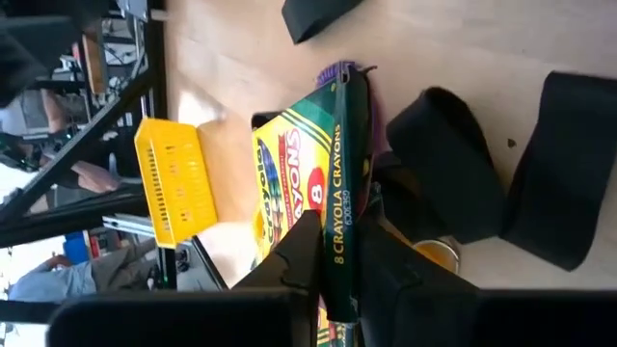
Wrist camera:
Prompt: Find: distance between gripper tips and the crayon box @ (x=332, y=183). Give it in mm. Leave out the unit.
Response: 25

